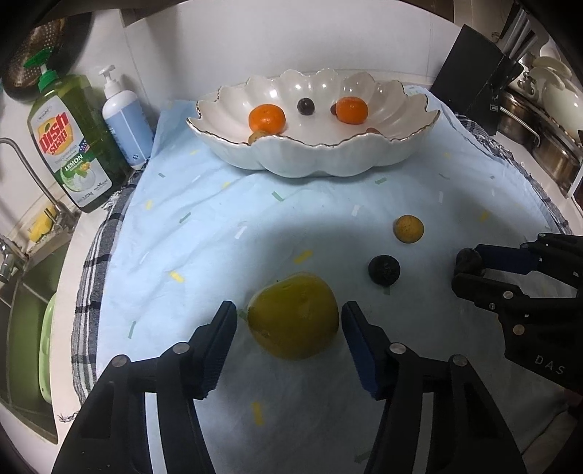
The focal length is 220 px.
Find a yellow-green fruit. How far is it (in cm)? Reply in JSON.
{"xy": [292, 318], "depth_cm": 9.6}
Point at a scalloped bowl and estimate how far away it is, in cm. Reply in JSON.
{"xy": [339, 154], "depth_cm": 14.4}
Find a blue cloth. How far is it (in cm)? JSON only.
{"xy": [209, 232], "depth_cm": 18.0}
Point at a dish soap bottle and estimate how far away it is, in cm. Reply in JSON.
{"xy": [124, 117], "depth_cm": 20.7}
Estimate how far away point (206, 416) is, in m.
0.100
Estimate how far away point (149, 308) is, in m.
0.144
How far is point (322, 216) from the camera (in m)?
0.180
